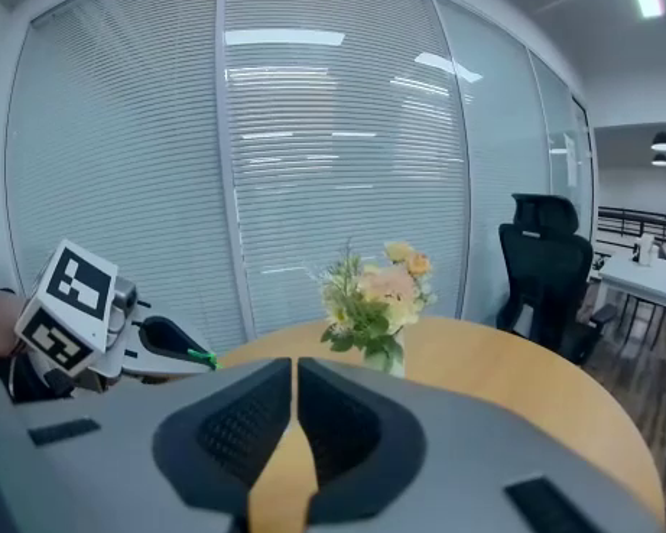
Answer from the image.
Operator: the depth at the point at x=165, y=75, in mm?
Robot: Approximately 458 millimetres.
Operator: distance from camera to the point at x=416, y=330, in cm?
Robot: Looks like 71.3 centimetres.
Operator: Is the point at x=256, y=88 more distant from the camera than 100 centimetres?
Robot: nope
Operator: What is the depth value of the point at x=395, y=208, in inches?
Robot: Estimated at 35.2 inches.
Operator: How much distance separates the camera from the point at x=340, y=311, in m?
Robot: The point at x=340, y=311 sits about 0.248 metres away.
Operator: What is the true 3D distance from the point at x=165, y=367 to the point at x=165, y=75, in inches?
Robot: They're about 36.5 inches apart.
